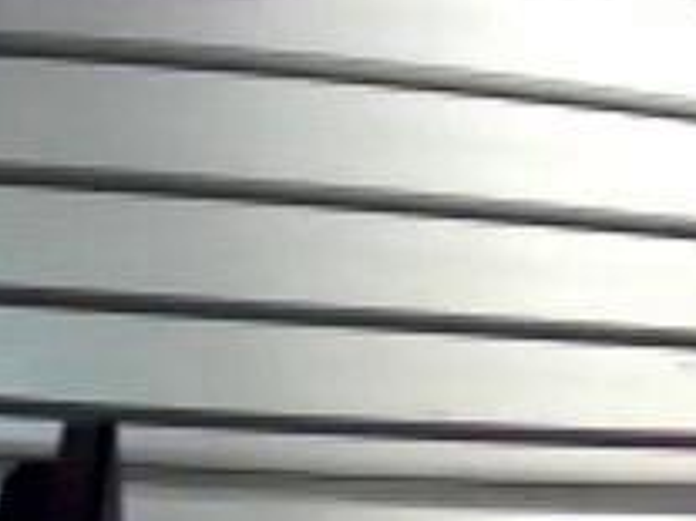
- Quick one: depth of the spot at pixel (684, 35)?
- 48.9 centimetres
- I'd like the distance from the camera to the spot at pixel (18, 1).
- 44.6 centimetres
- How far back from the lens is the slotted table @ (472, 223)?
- 50.8 centimetres
